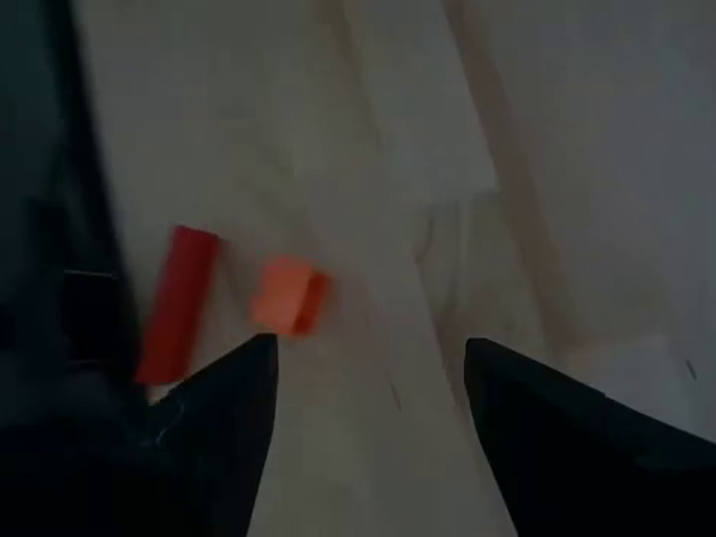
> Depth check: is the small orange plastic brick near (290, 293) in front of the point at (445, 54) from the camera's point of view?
yes
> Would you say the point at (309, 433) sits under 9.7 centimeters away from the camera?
no
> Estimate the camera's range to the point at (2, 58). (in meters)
That's 0.276 meters.
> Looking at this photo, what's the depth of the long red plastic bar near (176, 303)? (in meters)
Looks like 0.220 meters.
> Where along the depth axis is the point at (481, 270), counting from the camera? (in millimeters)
Around 222 millimeters.
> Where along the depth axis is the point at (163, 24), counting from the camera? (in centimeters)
26.0 centimeters from the camera.
